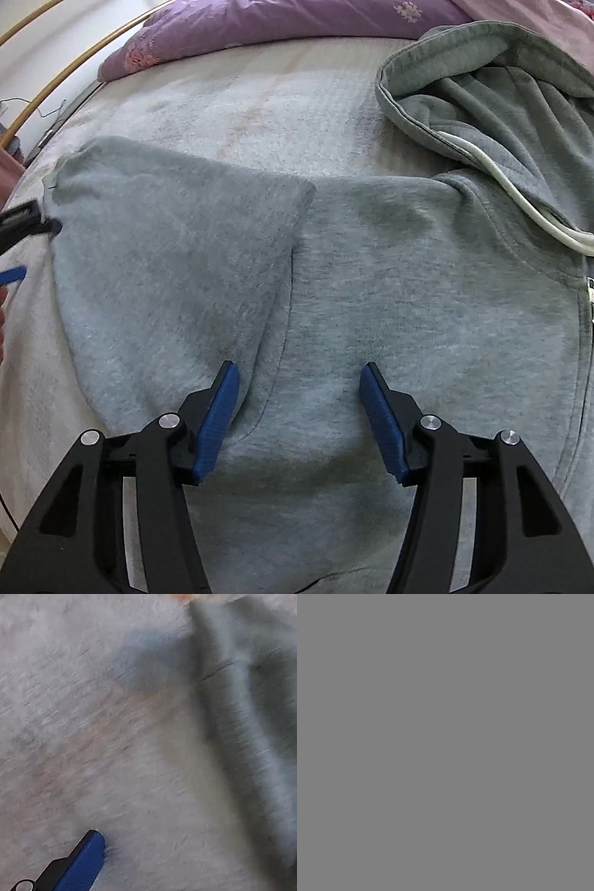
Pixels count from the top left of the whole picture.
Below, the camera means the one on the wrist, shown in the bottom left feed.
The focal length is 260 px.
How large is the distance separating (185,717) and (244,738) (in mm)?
27

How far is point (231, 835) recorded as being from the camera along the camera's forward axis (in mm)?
90

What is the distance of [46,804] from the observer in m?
0.101

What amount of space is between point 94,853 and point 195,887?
39 mm

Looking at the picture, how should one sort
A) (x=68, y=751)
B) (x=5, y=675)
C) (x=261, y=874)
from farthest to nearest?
1. (x=5, y=675)
2. (x=68, y=751)
3. (x=261, y=874)

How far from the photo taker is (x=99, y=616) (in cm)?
14.6

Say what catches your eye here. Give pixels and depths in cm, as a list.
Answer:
- bedsheet [38, 743]: 11.1 cm
- sleeve [291, 726]: 10.0 cm

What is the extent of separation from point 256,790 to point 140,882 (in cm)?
5.7

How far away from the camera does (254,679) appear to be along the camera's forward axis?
11.2 centimetres

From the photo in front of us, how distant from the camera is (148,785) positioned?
0.331 feet

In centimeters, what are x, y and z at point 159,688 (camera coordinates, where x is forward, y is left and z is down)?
(12.0, -0.4, -2.5)

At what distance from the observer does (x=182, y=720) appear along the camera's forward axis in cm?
11.2

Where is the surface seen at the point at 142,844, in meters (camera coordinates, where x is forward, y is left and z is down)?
(0.092, 0.003, 0.038)

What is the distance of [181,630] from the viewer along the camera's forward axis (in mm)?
136

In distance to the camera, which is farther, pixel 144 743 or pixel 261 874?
pixel 144 743

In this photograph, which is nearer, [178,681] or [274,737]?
[274,737]

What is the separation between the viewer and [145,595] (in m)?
0.153

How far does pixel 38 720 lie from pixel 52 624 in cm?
7.2
